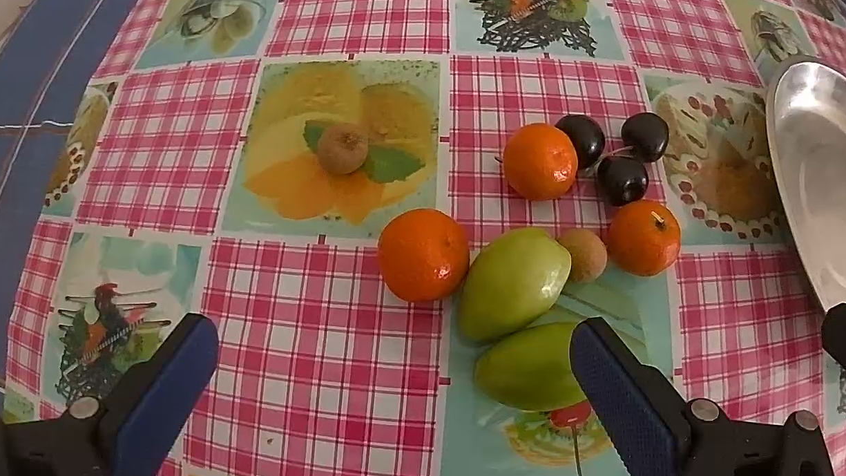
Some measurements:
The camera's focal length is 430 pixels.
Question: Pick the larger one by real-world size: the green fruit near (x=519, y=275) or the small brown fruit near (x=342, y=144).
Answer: the green fruit

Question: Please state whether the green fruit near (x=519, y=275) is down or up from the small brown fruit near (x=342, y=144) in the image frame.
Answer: down

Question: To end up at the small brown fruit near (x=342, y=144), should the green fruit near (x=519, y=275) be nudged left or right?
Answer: left

